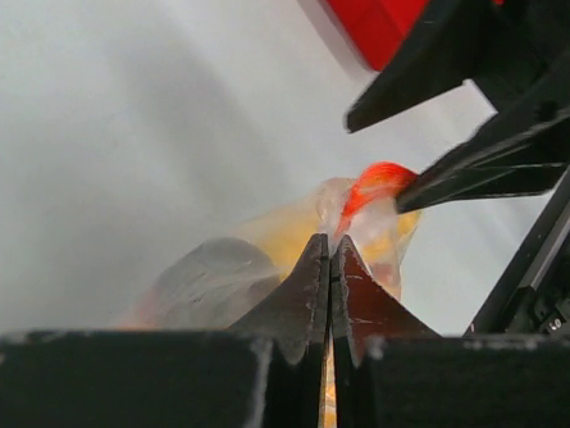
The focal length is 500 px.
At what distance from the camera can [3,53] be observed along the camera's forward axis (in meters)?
0.390

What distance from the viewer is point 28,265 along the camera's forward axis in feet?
1.186

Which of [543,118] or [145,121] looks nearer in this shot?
[543,118]

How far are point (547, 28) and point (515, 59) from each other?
0.027 m

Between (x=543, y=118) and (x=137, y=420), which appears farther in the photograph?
(x=543, y=118)

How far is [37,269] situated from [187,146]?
14.9cm

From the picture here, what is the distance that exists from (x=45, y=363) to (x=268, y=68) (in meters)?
0.490

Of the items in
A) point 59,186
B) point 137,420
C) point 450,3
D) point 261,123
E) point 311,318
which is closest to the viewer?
point 137,420

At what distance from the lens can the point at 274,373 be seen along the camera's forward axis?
1.69 inches

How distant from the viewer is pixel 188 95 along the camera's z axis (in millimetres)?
452

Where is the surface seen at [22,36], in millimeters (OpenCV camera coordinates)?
(-202, -138, 399)

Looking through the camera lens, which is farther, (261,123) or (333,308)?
(261,123)

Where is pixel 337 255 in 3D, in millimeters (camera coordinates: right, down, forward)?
(14, 11, 130)

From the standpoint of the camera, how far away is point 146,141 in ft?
1.387

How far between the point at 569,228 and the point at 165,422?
0.747 meters

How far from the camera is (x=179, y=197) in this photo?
1.390 ft

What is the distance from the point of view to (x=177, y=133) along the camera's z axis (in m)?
0.437

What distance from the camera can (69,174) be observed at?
0.389m

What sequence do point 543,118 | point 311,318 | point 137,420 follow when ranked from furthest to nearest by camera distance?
point 543,118 > point 311,318 > point 137,420

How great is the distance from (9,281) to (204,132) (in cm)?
18.7

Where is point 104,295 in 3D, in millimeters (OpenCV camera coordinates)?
(-129, 58, 378)

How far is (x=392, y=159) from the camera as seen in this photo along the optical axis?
21.61 inches

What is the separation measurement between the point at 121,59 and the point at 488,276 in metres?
0.452
